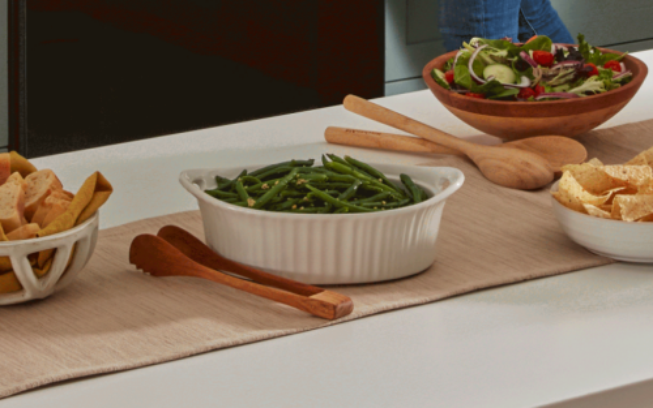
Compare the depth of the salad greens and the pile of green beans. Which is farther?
the salad greens
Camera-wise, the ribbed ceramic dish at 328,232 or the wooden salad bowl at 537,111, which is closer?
the ribbed ceramic dish
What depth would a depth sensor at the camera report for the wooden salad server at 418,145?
~175 centimeters
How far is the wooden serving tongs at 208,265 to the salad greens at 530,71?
~60 centimeters
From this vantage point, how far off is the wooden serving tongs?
~134 centimeters
